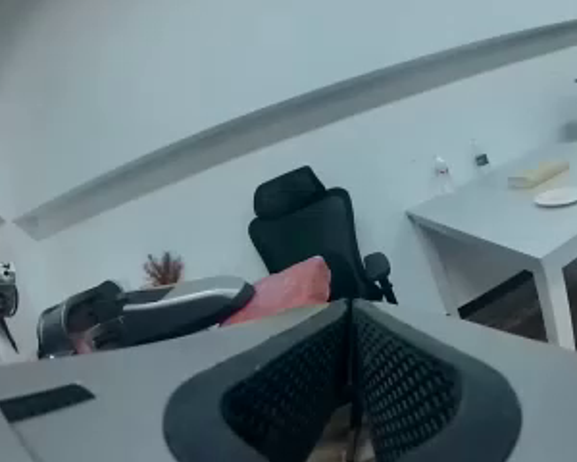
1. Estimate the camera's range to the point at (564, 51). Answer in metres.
1.164 metres.
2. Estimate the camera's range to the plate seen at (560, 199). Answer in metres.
0.614 metres.
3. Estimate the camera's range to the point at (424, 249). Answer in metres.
1.465 metres.
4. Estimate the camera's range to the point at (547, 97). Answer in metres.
1.244 metres.
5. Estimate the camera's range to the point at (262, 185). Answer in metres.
1.404 metres.
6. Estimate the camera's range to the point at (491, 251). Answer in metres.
0.682 metres.
